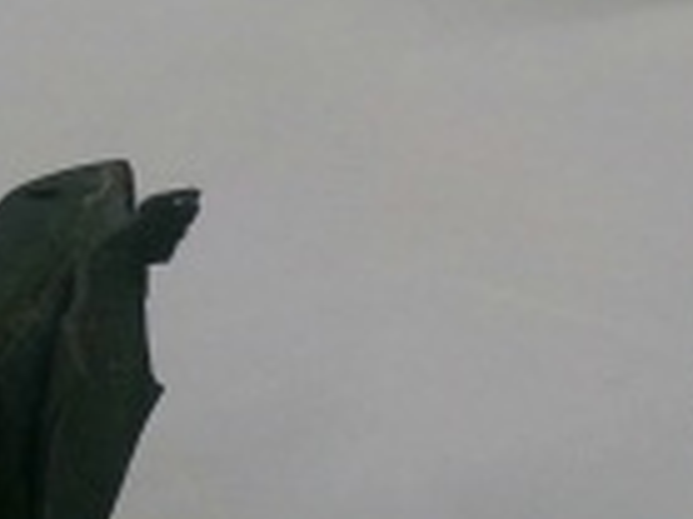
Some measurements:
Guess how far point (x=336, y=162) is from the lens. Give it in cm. roughly 22.4 centimeters
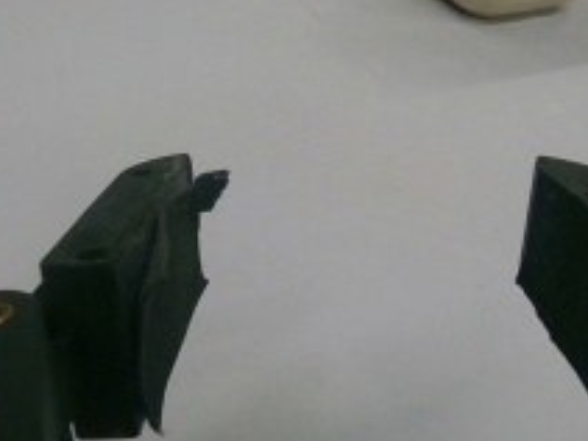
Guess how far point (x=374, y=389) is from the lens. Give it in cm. roughly 15.8 centimeters
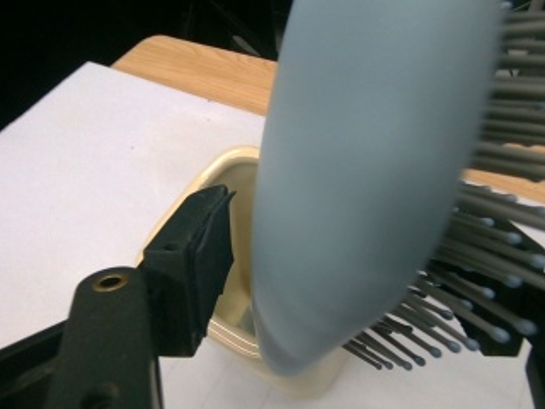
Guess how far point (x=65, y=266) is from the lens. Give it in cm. roughly 29.5 centimeters
